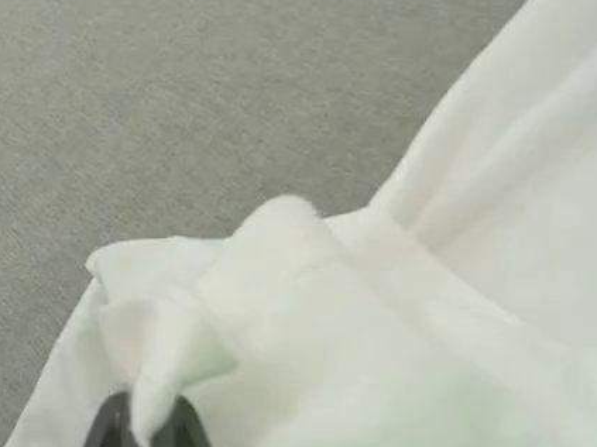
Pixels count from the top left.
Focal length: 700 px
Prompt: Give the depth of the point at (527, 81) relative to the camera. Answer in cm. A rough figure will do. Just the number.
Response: 28

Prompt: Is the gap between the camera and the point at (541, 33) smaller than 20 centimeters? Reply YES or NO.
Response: NO

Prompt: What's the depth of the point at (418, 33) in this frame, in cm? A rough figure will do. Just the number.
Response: 32

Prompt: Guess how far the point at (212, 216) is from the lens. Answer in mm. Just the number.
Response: 268

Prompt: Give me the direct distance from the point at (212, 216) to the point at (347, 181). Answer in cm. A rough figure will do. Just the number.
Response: 5

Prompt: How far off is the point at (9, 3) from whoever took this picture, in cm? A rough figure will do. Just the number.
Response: 39

